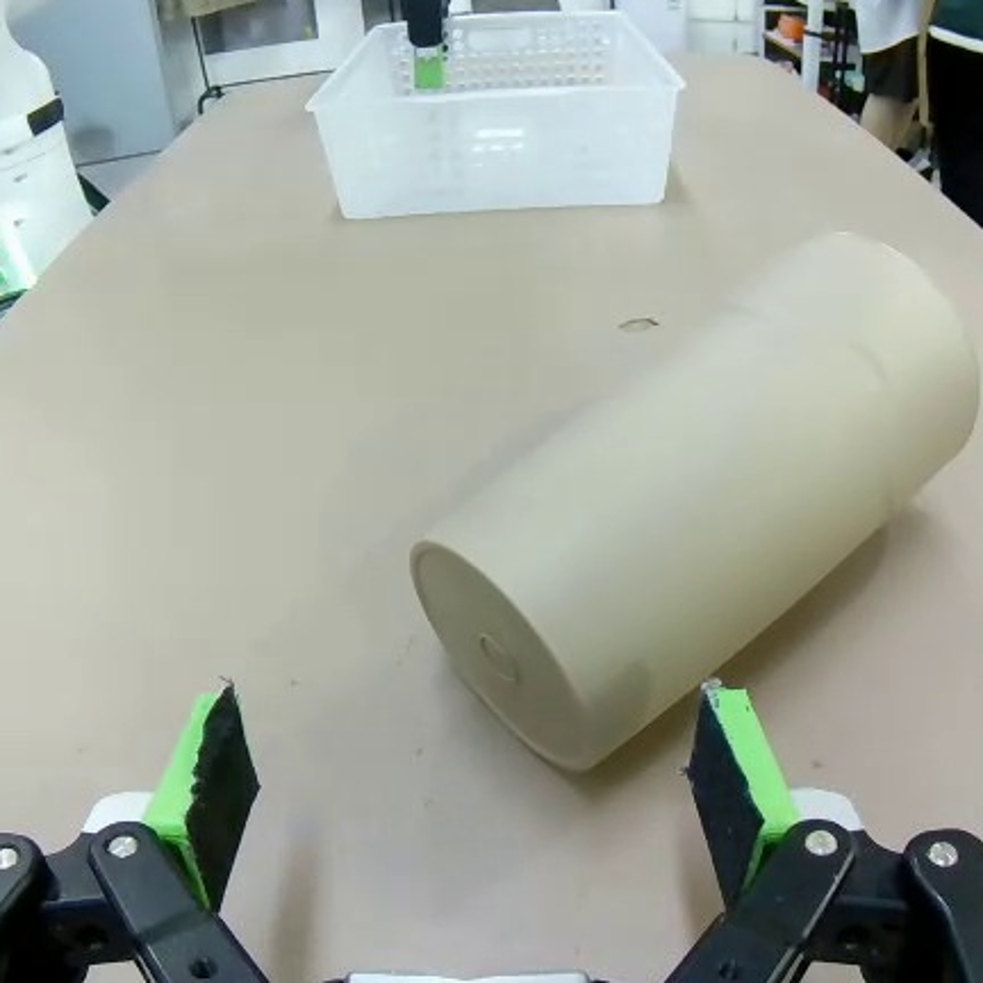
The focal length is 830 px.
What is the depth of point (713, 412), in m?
0.18
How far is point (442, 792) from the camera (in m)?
0.19
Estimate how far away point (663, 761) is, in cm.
19.4
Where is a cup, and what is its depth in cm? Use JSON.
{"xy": [704, 501], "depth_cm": 17.1}
